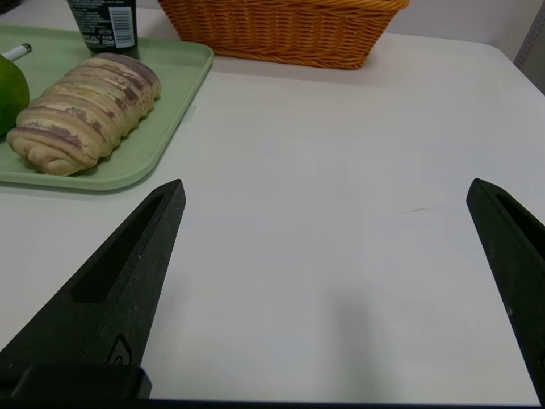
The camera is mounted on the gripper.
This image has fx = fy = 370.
**Question:** Is the striped twisted bread loaf too wide relative to a 90 millimeters gripper opening? Reply YES or NO.
**Answer:** NO.

**Question:** Toward which side of the frame must the striped twisted bread loaf be moved to get to the basket seen at (321, 33)? Say left or right.
**Answer:** Right.

**Question:** Does the striped twisted bread loaf lie farther from the camera than the basket seen at (321, 33), or closer to it?
**Answer:** Closer.

**Question:** Down or up in the picture: which way must the striped twisted bread loaf go to end up at the basket seen at (321, 33)?
**Answer:** Up.

